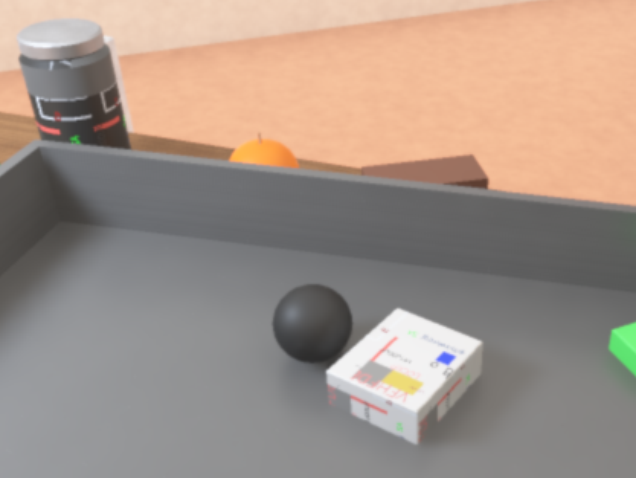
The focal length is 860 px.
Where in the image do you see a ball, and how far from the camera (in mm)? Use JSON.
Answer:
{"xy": [313, 322], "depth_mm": 572}

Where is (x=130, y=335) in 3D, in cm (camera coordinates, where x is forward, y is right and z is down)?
(64.8, -13.4, 7.1)

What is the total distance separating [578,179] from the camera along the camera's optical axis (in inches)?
106.21

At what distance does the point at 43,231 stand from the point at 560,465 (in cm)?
48.4

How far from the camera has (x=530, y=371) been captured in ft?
1.900

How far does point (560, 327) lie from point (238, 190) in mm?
282

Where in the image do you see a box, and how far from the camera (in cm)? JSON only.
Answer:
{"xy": [404, 374], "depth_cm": 54.3}

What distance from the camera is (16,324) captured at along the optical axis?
2.196 feet

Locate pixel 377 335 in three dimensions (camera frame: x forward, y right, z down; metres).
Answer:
(0.580, 0.041, 0.065)

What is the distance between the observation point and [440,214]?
66.7 centimetres

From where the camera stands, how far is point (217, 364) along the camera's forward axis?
61.3cm

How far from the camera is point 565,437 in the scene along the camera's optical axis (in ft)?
1.718

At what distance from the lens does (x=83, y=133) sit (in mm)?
798

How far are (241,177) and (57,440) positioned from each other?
0.822 ft

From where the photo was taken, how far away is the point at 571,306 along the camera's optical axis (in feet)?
2.095

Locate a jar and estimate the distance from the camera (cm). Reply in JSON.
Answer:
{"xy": [72, 83], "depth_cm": 77.4}
